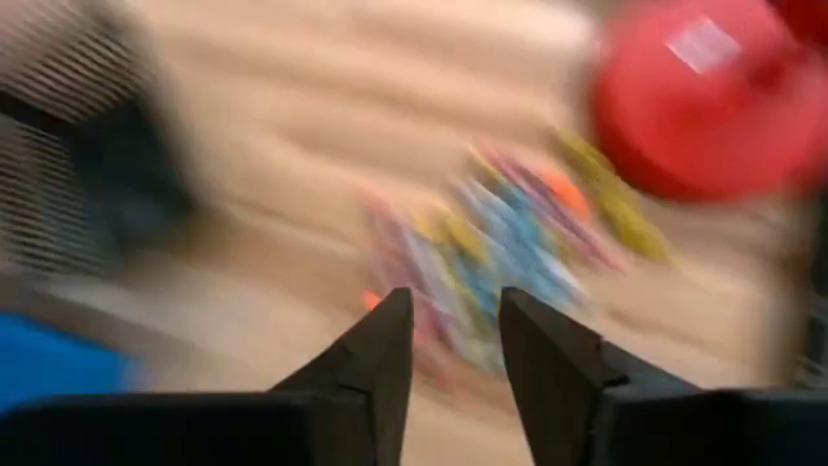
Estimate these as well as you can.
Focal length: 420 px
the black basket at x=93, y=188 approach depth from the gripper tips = 16.2 cm
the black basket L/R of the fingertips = left
